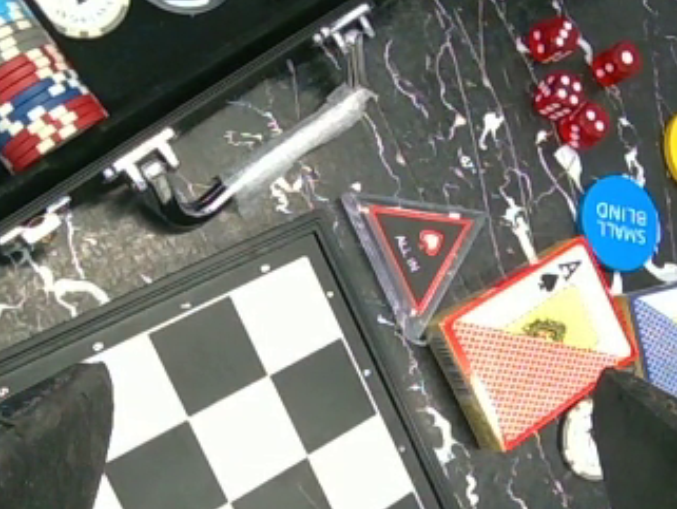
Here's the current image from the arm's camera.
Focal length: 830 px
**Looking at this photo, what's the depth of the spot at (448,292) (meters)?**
0.384

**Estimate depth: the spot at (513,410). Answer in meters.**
0.364

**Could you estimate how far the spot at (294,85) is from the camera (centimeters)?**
37.1

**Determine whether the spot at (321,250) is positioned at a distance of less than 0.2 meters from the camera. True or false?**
false

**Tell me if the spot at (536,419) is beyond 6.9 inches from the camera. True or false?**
true

